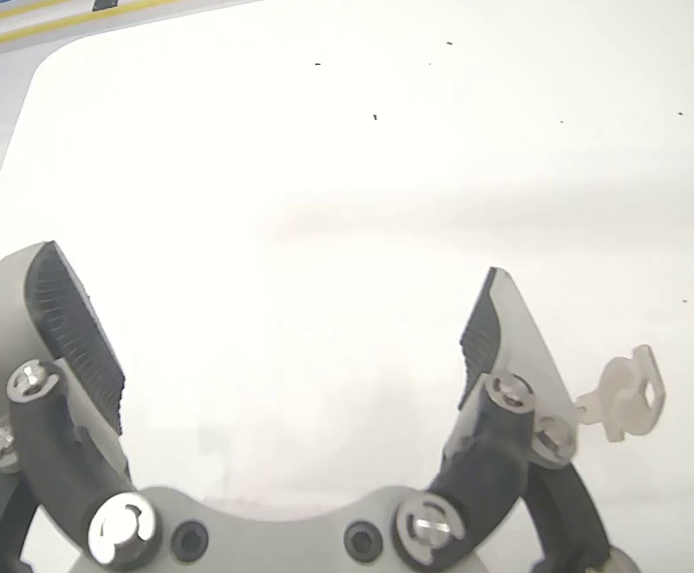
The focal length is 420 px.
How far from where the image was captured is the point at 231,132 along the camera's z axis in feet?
0.877

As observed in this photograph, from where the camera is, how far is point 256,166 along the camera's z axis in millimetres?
252

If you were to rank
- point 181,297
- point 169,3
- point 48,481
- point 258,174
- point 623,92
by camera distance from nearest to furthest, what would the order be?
point 48,481 → point 181,297 → point 258,174 → point 623,92 → point 169,3

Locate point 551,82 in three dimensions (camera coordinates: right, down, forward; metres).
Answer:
(0.140, -0.140, 0.293)

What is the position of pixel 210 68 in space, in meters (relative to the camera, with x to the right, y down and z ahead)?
(-0.108, -0.176, 0.308)

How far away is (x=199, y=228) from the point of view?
22.5cm

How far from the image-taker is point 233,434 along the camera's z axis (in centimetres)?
16.5

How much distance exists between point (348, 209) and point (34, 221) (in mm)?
197

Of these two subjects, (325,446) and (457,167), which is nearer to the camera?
(325,446)

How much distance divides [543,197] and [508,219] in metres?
0.033

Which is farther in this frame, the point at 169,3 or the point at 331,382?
the point at 169,3

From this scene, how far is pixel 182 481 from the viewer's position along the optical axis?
15.8 cm

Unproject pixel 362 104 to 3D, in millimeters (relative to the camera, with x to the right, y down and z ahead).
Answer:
(12, -126, 282)

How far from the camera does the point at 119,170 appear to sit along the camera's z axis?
250mm

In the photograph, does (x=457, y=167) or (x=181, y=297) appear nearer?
(x=181, y=297)

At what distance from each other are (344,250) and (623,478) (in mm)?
139

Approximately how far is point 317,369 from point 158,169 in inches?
6.77

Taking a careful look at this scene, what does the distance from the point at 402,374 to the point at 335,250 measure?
0.068 metres

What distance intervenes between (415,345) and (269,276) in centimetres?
7.4

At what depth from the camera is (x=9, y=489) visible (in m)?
0.071

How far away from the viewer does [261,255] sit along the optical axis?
0.211 m

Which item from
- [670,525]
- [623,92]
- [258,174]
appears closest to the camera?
[670,525]

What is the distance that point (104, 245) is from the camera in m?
0.219
